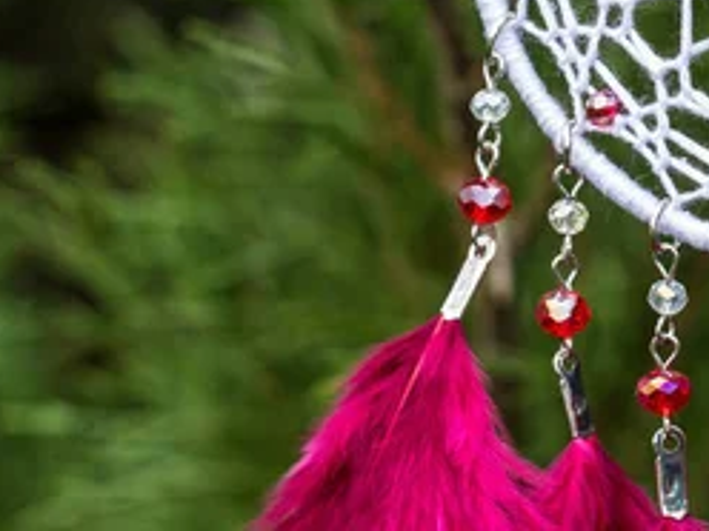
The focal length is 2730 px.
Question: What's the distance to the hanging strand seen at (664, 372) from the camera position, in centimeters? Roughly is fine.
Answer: That's 43 cm.

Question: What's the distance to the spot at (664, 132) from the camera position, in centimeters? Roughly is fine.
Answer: That's 43 cm.

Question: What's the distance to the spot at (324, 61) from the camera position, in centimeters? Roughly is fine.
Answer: That's 56 cm.

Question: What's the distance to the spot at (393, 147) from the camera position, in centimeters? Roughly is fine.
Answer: That's 56 cm.

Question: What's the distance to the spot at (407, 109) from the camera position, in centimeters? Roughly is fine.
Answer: That's 56 cm.

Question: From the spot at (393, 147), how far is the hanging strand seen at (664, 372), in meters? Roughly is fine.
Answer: Estimated: 0.14 m.

